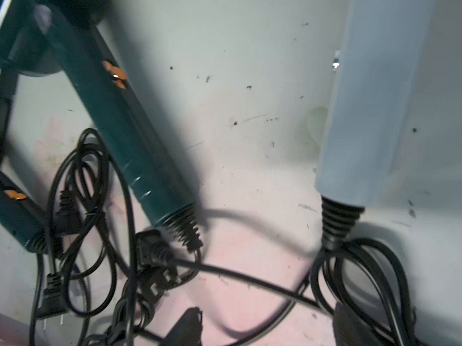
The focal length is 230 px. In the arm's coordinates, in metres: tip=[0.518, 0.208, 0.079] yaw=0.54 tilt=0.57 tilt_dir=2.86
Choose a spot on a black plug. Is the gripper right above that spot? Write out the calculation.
Black plug: at (52, 307)
Going straight down, the gripper lands at: (299, 262)
Offset right in the image ≈ -0.251 m
Offset up in the image ≈ -0.077 m
Image right, in the arm's axes = (cos(yaw), sin(yaw)) = (cos(0.54), sin(0.54)) = (0.858, 0.514)
Image up, in the arm's axes = (-sin(yaw), cos(yaw)) = (-0.514, 0.858)
Move = offset right × image right + offset up × image up = -0.251 × (0.858, 0.514) + (-0.077) × (-0.514, 0.858) = (-0.176, -0.195) m
Goal = tip + move = (0.518, 0.208) + (-0.176, -0.195) = (0.342, 0.013) m
Distance to move = √((-0.176)² + (-0.195)²) = 0.263 m
Lined up (within 0.02 m)? 0.263 ≥ 0.02, so no
